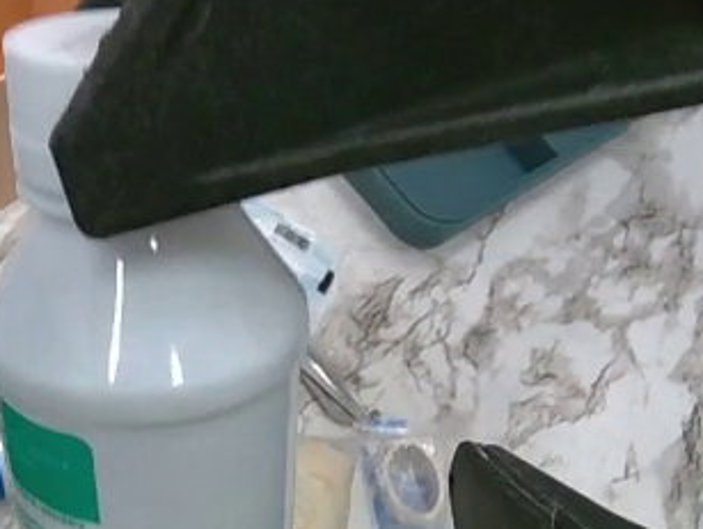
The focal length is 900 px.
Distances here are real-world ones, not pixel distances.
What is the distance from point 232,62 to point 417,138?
0.02m

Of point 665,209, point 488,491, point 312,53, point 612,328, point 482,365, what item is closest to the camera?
point 312,53

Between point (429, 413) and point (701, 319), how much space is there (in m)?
0.18

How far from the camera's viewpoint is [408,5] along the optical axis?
0.10 metres

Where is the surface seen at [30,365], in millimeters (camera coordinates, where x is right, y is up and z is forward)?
(-38, -12, 103)

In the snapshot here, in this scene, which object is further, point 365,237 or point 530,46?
point 365,237

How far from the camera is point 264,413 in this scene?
11.1cm

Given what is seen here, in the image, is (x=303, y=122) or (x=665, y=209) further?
(x=665, y=209)

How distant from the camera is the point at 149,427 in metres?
0.10

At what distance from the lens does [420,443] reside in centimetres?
40.6

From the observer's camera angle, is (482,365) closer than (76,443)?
No

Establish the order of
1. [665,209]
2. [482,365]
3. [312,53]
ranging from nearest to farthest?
[312,53], [482,365], [665,209]

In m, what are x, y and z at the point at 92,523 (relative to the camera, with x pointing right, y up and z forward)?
(-0.033, -0.033, 0.110)

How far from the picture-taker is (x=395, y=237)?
0.48 metres

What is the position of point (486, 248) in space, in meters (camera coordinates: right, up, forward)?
(0.071, 0.007, 0.499)

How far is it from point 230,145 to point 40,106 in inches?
0.87

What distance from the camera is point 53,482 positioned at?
10.9 cm

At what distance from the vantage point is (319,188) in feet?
1.58

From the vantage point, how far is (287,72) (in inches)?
3.68

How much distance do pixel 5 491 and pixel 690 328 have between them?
37.3cm

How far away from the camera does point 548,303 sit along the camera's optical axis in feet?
1.62

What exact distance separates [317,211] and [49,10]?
164 millimetres

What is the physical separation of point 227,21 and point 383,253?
0.39 m
